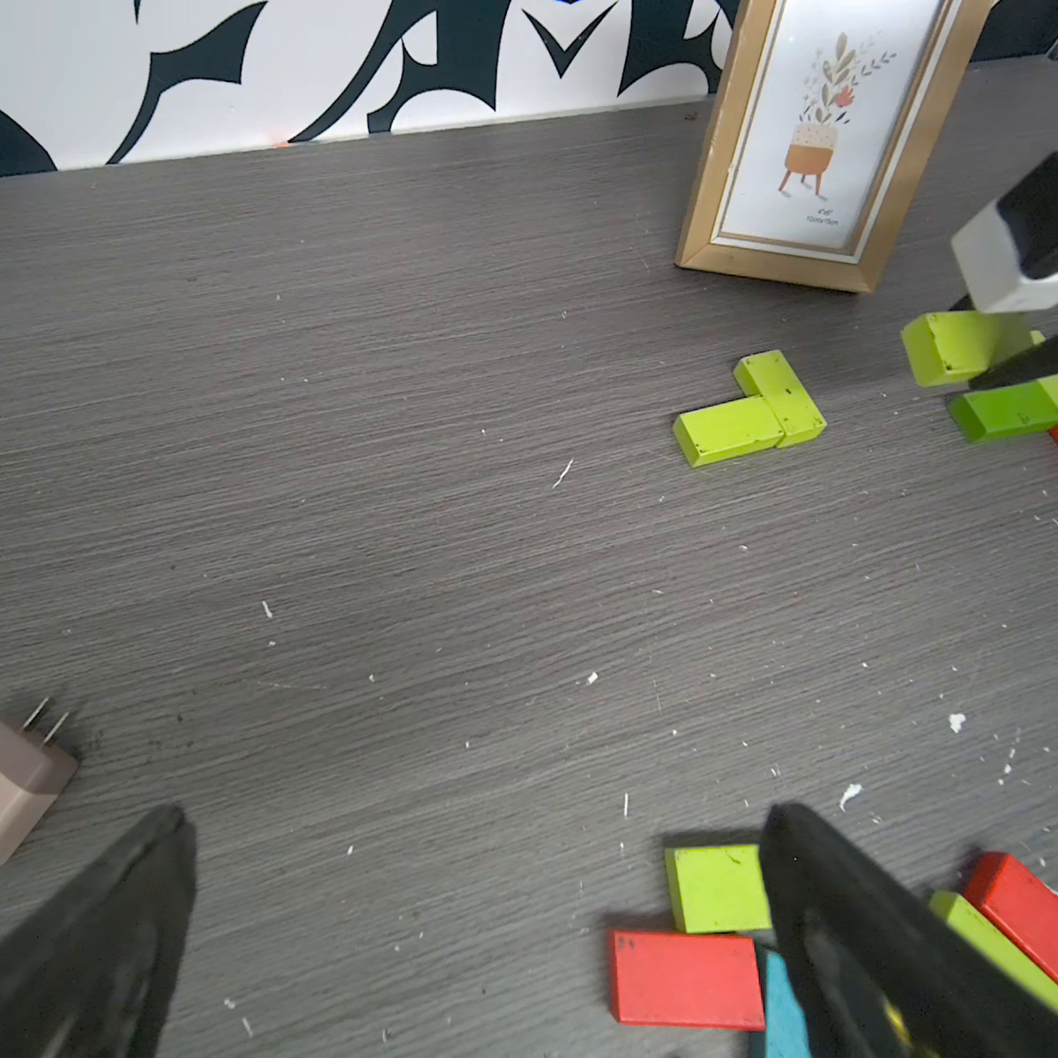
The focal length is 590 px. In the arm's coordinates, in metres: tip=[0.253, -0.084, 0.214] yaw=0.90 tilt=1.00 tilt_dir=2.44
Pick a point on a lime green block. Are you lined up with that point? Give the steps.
Lime green block: at (719, 901)
Spot straight below the gripper: (449, 865)
Offset right in the picture ≈ 0.115 m
Offset up in the picture ≈ -0.012 m
Picture right, in the arm's axes = (cos(yaw), sin(yaw)) = (cos(0.90), sin(0.90)) = (0.622, 0.783)
Picture up, in the arm's axes = (-sin(yaw), cos(yaw)) = (-0.783, 0.622)
Move = offset right × picture right + offset up × picture up = 0.115 × (0.622, 0.783) + (-0.012) × (-0.783, 0.622) = (0.081, 0.083) m
Goal = tip + move = (0.253, -0.084) + (0.081, 0.083) = (0.334, -0.001) m
Distance to move = √(0.081² + 0.083²) = 0.116 m
Lined up (within 0.02 m)? 0.116 ≥ 0.02, so no
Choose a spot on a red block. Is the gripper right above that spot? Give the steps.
Red block: at (1008, 894)
Spot straight below the gripper: (449, 865)
Offset right in the picture ≈ 0.244 m
Offset up in the picture ≈ -0.011 m
Picture right, in the arm's axes = (cos(yaw), sin(yaw)) = (cos(0.90), sin(0.90)) = (0.622, 0.783)
Picture up, in the arm's axes = (-sin(yaw), cos(yaw)) = (-0.783, 0.622)
Move = offset right × picture right + offset up × picture up = 0.244 × (0.622, 0.783) + (-0.011) × (-0.783, 0.622) = (0.160, 0.184) m
Goal = tip + move = (0.253, -0.084) + (0.160, 0.184) = (0.413, 0.100) m
Distance to move = √(0.160² + 0.184²) = 0.244 m
Lined up (within 0.02 m)? 0.244 ≥ 0.02, so no
